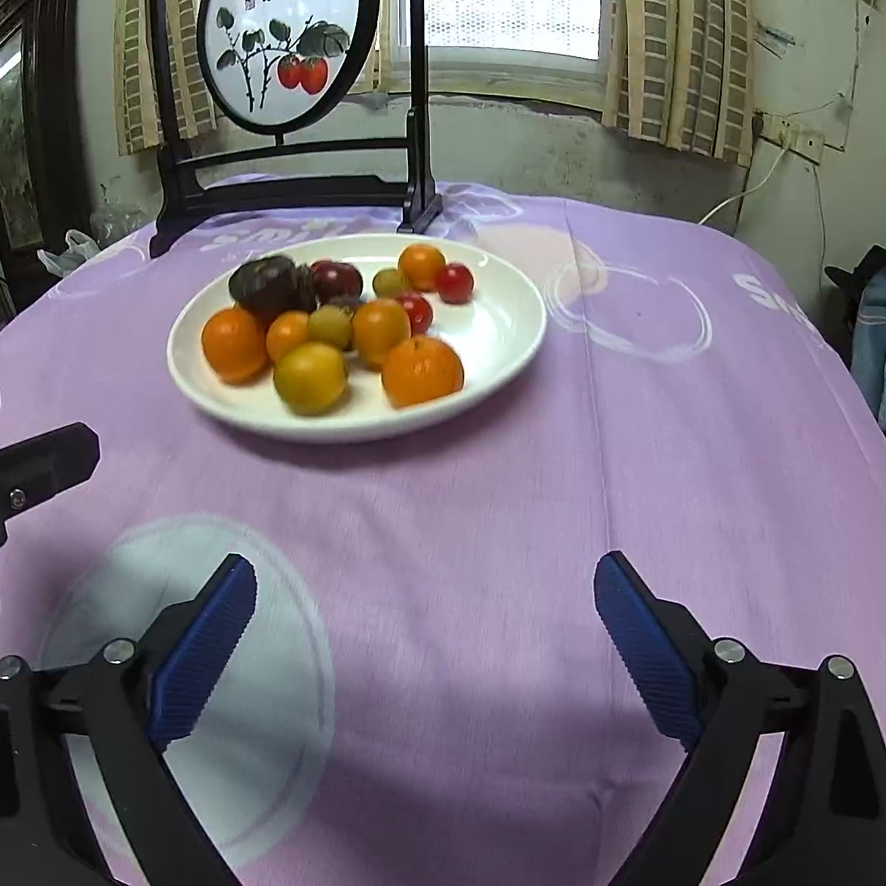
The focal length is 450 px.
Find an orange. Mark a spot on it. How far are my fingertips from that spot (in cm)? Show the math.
Where the fingertips would meet: at (430, 557), depth ≈ 12.9 cm
Orange: at (422, 369), depth ≈ 22.5 cm
Ahead = object depth - fingertip depth = 22.5 - 12.9 = 9.6 cm
Right of the fingertips ≈ -0.3 cm
Down from the fingertips ≈ -6.9 cm
Straight-line distance = sqrt(ahead^2 + right^2 + down^2) = sqrt(9.6^2 + (-0.3)^2 + (-6.9)^2) = 11.8 cm
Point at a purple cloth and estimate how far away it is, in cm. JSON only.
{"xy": [681, 425], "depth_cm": 23.8}
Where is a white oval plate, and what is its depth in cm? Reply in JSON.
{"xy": [495, 332], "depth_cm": 30.1}
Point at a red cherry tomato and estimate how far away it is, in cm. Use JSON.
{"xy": [454, 280], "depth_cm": 32.0}
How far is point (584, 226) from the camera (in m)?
0.443
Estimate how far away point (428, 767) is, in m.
0.127
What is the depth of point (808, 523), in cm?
18.2
